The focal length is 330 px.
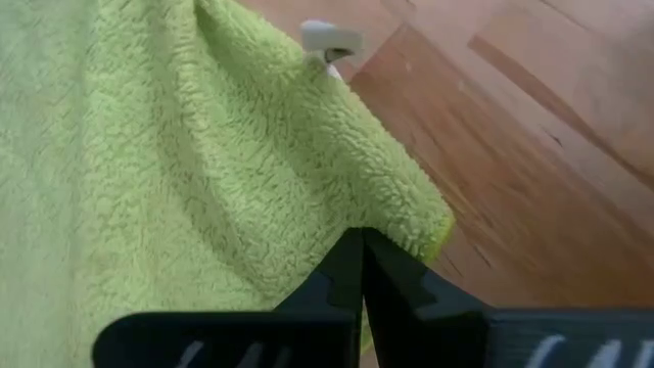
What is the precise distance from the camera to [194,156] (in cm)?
12.8

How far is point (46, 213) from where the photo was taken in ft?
0.49

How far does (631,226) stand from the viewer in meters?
0.09

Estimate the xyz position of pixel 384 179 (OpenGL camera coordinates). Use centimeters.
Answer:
(1.6, 0.2, -10.4)

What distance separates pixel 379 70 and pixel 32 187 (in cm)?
16.5

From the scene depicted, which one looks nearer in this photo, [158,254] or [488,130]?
[488,130]

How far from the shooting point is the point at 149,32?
13.9 cm

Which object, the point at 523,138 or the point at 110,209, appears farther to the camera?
the point at 110,209

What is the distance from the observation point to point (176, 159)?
13.3cm

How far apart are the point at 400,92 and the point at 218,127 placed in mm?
70

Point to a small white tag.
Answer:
(329, 41)

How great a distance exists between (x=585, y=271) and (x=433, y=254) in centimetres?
4.4

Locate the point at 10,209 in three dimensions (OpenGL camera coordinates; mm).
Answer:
(-151, -11, -153)

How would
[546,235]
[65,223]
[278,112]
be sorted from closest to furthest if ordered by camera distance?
[546,235] → [278,112] → [65,223]

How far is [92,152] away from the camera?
13.6 cm

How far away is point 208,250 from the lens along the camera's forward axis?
0.412 feet

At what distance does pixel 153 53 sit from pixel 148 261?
0.282 ft

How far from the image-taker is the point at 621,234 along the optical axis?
9.4 centimetres
